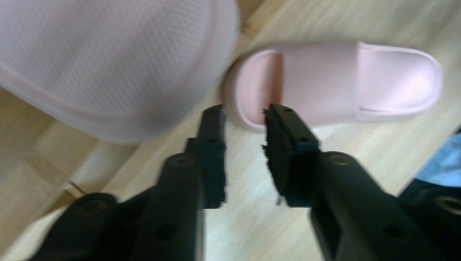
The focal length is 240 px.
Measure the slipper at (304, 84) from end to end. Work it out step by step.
True size ≈ 26.0 cm
Edges: (226, 91), (442, 72)
Size in pixels = √((442 − 226)² + (91 − 72)²) = 217 px
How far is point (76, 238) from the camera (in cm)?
5.1
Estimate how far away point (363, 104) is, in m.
0.28
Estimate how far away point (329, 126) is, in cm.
30.5
